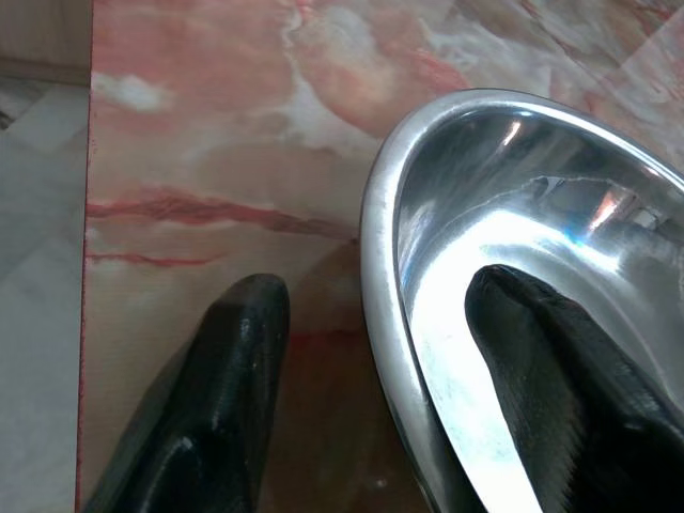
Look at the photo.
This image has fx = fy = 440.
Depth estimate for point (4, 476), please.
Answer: roughly 66.3 cm
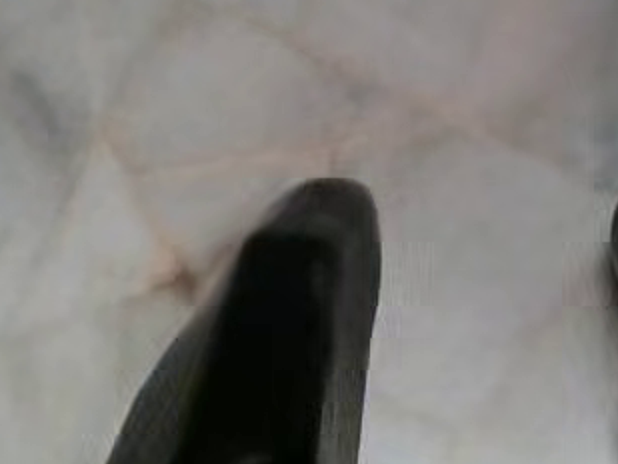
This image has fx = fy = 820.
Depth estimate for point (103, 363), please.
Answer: roughly 74.0 cm
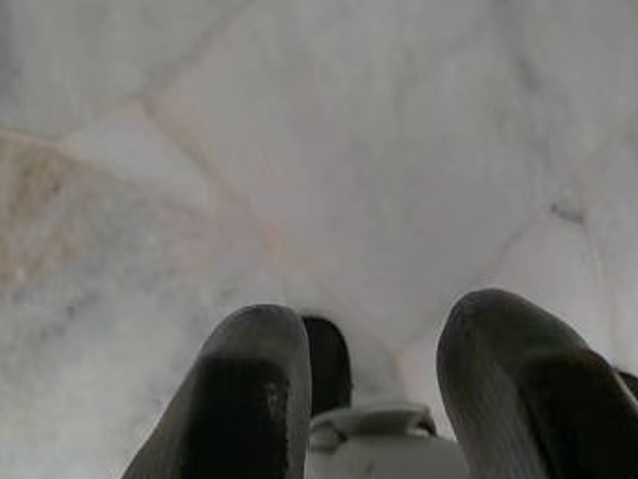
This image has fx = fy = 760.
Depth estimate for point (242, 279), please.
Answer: roughly 66.8 cm
